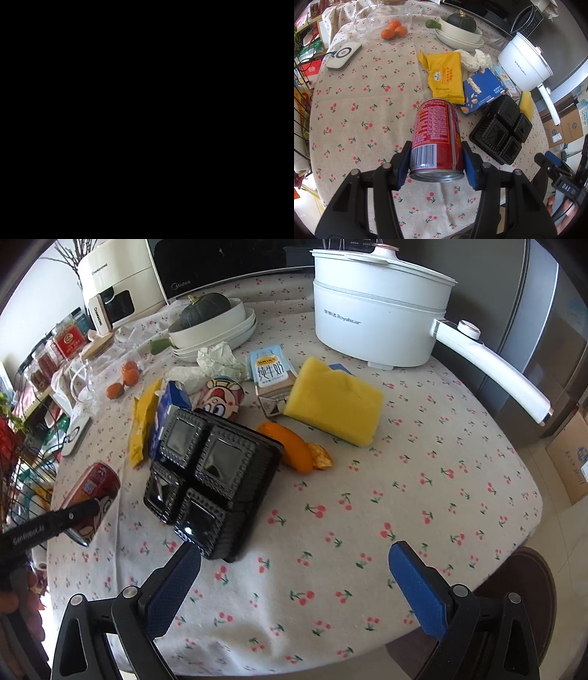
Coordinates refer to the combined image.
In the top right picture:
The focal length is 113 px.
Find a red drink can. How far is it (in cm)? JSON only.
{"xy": [437, 136], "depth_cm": 9.3}
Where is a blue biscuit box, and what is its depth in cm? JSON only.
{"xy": [481, 90], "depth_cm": 19.0}
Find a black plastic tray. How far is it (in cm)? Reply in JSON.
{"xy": [501, 129], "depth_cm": 17.0}
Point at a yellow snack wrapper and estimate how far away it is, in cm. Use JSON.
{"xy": [445, 77], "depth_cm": 21.1}
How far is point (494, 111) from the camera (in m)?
0.18
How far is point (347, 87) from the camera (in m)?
0.16
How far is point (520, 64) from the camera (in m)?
0.29
